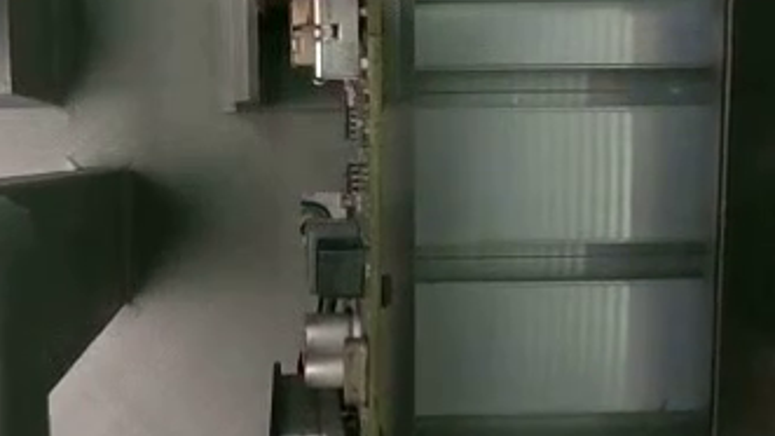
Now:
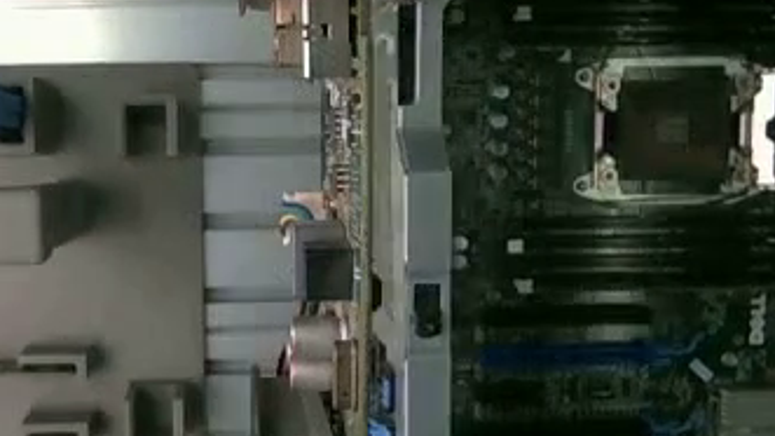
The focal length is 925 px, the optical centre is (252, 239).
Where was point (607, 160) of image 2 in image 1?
out of view
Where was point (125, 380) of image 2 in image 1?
out of view
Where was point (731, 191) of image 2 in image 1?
out of view
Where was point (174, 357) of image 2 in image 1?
out of view
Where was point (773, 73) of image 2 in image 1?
out of view
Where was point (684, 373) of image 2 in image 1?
out of view
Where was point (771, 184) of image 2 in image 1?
out of view
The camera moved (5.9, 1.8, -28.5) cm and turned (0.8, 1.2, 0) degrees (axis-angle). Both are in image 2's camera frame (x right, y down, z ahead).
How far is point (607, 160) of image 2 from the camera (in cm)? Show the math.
Same point in image 1: out of view, so can't triangulate
Depth by eye ≈ 47.4 cm
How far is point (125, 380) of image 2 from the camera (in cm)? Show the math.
Same point in image 1: out of view, so can't triangulate
Depth by eye ≈ 50.0 cm
